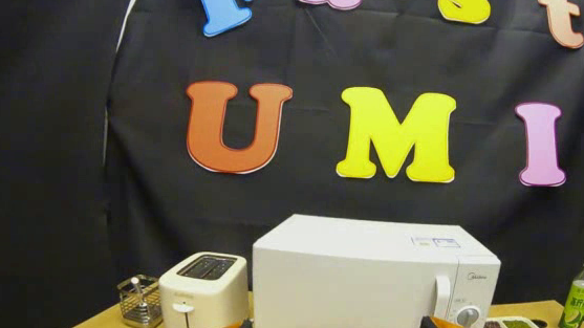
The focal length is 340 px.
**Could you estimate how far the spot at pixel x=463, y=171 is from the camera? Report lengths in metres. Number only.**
0.839

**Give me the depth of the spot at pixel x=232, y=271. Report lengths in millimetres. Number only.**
577

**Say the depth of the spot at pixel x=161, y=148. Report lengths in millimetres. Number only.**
937

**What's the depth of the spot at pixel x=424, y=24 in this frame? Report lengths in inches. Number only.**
34.4

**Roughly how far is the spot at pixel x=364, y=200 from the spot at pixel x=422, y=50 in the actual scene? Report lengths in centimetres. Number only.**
52.5

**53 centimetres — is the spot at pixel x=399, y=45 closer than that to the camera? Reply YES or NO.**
NO

